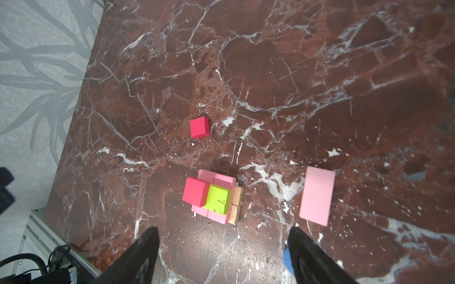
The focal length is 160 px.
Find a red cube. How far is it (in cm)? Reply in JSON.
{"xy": [199, 123], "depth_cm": 28.4}
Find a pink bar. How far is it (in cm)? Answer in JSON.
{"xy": [320, 179], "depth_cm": 19.5}
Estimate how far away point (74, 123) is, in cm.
50.0
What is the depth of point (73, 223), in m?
0.41
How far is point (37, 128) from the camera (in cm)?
50.9
